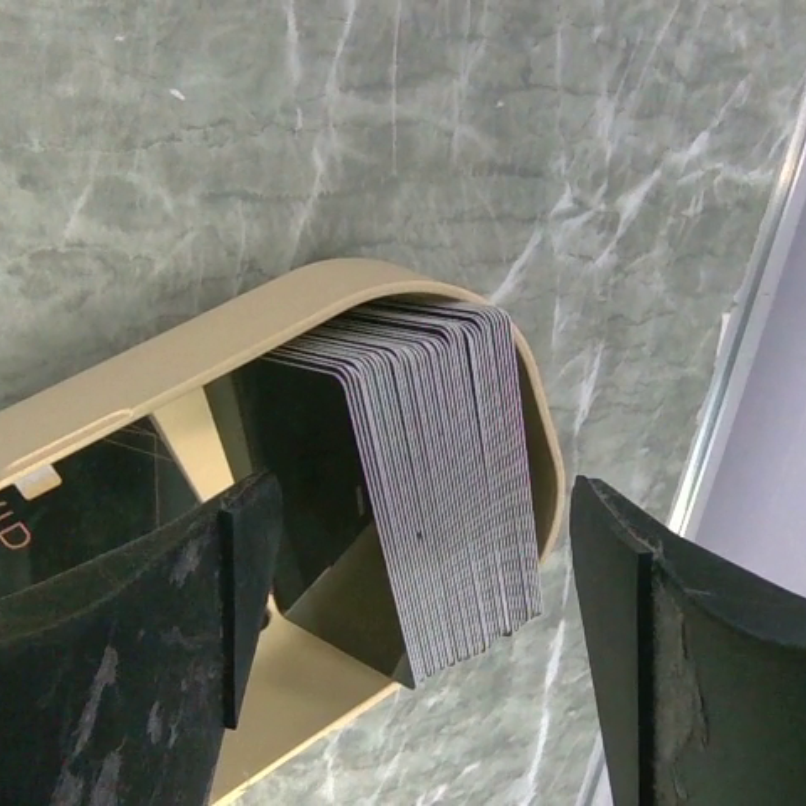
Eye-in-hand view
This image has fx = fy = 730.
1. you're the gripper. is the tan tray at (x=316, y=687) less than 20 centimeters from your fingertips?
yes
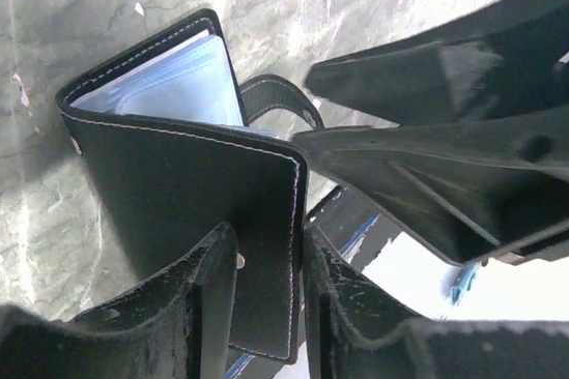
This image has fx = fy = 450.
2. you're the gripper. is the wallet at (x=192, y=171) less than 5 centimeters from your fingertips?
yes
